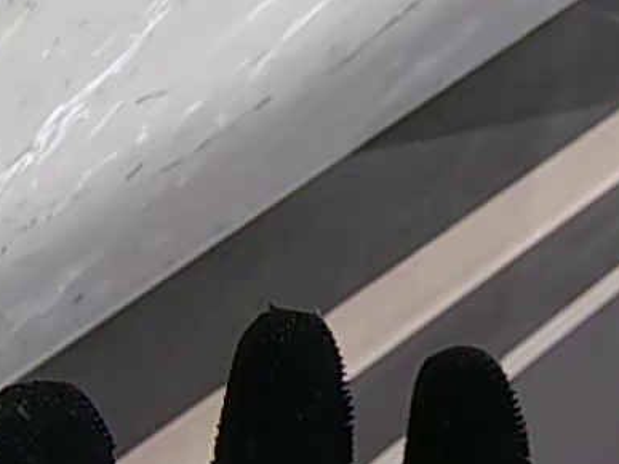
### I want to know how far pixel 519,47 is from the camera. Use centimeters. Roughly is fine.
60 cm.

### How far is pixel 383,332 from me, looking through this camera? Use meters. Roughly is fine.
0.54 m.

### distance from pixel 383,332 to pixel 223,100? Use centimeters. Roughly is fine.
23 cm.

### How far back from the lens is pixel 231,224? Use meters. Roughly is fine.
0.52 m.

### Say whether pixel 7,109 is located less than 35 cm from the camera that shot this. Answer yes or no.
Yes.

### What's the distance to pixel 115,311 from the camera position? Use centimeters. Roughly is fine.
51 cm.

